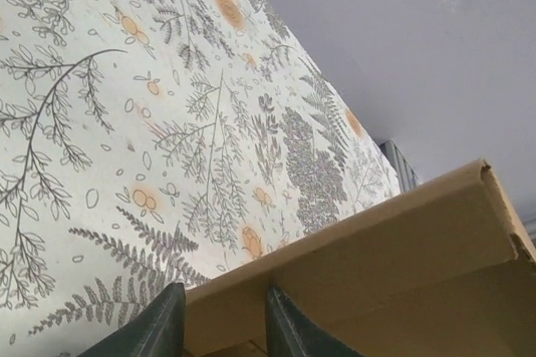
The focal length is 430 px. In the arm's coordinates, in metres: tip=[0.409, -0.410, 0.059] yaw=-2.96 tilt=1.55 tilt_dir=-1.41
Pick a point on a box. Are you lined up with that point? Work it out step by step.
Box: pixel (418, 279)
Where the gripper would land if lowered vertically: (226, 292)
Error right in the picture ≈ 0.031 m
Error up in the picture ≈ -0.005 m (measured parallel to the ground, though from here the point appears above the landing spot)
Picture right, in the arm's axes = (cos(yaw), sin(yaw)) = (cos(-2.96), sin(-2.96)) = (-0.984, -0.181)
Picture up, in the arm's axes = (-sin(yaw), cos(yaw)) = (0.181, -0.984)
Move = error right × picture right + error up × picture up = 0.031 × (-0.984, -0.181) + (-0.005) × (0.181, -0.984) = (-0.031, -0.001) m
Goal = tip + move = (0.409, -0.410) + (-0.031, -0.001) = (0.378, -0.411) m
Distance to move = √((-0.031)² + (-0.001)²) = 0.031 m
Lined up (within 0.02 m)? 0.031 ≥ 0.02, so no
